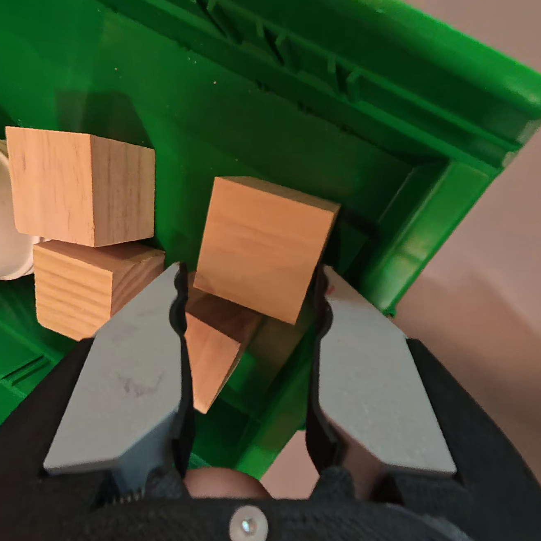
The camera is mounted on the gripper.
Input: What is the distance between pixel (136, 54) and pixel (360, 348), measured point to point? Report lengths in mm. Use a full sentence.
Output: The 3D distance between pixel (136, 54) and pixel (360, 348) comes to 193 millimeters.
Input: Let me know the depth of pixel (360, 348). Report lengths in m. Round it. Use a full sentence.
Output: The estimated depth of pixel (360, 348) from the camera is 0.09 meters.
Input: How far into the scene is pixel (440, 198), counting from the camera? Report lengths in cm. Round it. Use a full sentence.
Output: From where the picture was taken, pixel (440, 198) is about 12 centimeters away.
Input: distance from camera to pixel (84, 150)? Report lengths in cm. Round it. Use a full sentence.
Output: The depth of pixel (84, 150) is 15 centimeters.
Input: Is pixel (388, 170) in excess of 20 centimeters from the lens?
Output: Nope
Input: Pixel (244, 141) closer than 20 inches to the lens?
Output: Yep
